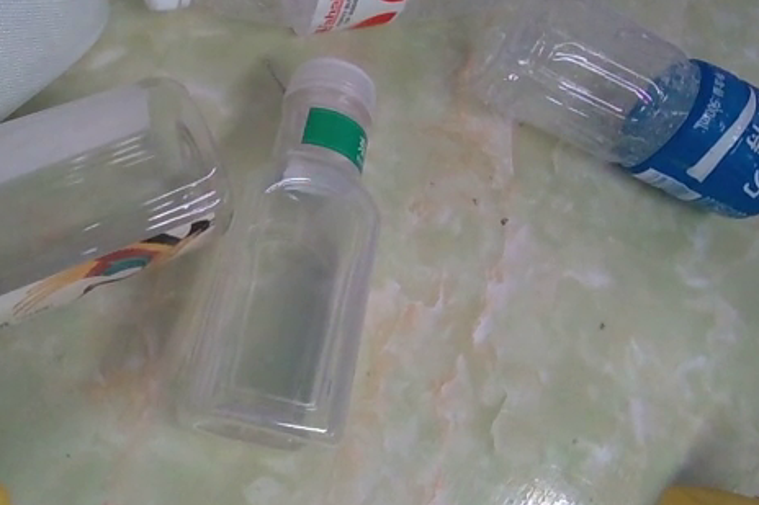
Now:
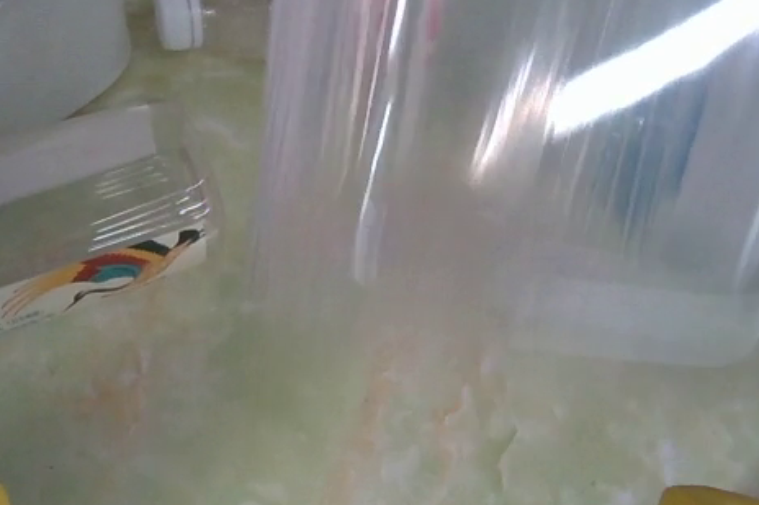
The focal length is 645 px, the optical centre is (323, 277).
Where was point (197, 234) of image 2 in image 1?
[207, 223]
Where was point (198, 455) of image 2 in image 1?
[212, 435]
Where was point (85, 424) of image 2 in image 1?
[98, 410]
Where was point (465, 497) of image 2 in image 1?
[461, 461]
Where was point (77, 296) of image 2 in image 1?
[87, 289]
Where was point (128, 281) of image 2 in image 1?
[136, 271]
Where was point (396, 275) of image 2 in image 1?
[392, 247]
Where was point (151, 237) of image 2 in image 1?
[163, 231]
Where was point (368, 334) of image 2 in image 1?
[368, 308]
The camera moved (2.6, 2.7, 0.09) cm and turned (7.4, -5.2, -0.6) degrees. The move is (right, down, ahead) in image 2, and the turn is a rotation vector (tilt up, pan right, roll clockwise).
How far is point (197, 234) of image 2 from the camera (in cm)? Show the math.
Same point in image 1: (207, 223)
Lens distortion: small
Without the rotation = (207, 223) rotated by (-7.4, 5.2, 0.6) degrees = (267, 306)
Shift in y = 306 - 234 = 72 px
Pixels from centre = 306 - 277 = 29 px
Depth = (focal length * move down - pixels from centre * move ahead) / shift = (645 * 2.7 - 29 * 0.09) / 72 = (1741.5 - 2.61) / 72 = 1738.89 / 72 = 24.2 cm
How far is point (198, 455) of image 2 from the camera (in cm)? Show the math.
Same point in image 1: (212, 435)
Lens distortion: small
Without the rotation = (212, 435) rotated by (-7.4, 5.2, 0.6) degrees = (266, 523)
Shift in x = 266 - 198 = 68 px
Pixels from centre = 266 - 323 = -57 px
Depth = (focal length * move right - pixels from centre * move ahead) / shift = (645 * 2.6 - (-57) * 0.09) / 68 = (1677 - (-5.13)) / 68 = 1682.13 / 68 = 24.7 cm
